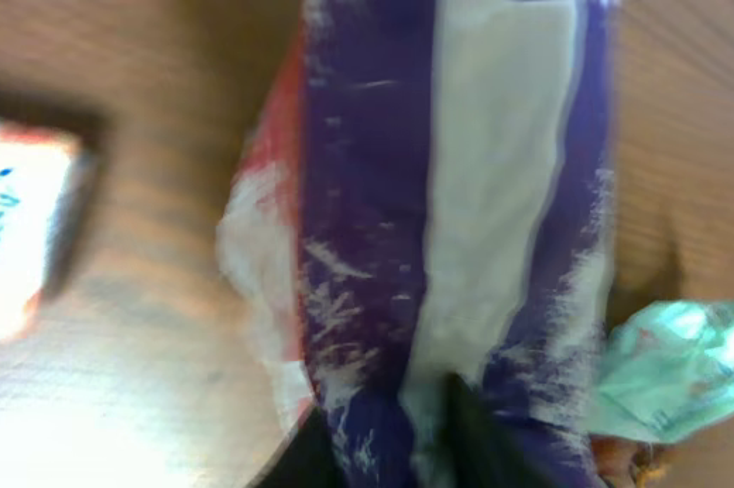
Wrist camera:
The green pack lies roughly 0.173 meters from the fingertips.
